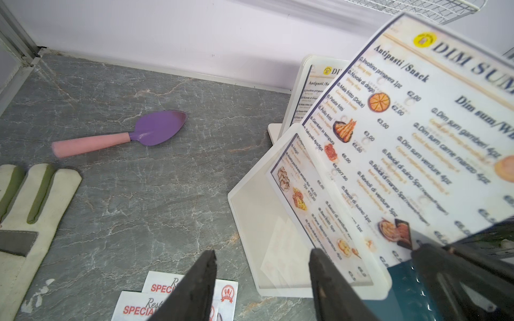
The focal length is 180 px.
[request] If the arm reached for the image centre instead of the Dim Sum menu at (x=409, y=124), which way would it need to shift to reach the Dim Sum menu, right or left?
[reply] right
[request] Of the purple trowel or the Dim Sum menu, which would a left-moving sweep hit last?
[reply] the purple trowel
